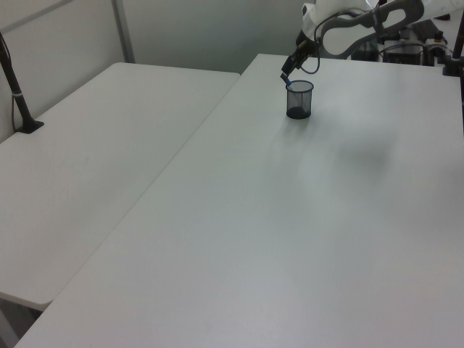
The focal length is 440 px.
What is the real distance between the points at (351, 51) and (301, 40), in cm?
21.2
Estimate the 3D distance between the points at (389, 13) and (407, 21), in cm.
4.2
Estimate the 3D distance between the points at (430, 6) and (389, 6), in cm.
8.4
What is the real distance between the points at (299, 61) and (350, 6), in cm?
23.6
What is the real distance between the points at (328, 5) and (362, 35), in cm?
15.1
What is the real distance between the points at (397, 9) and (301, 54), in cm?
35.2
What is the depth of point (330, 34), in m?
1.086
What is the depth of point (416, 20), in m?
0.984
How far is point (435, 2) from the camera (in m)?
0.954
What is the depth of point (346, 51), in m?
1.095
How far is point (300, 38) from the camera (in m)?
1.265
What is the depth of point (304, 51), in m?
1.276
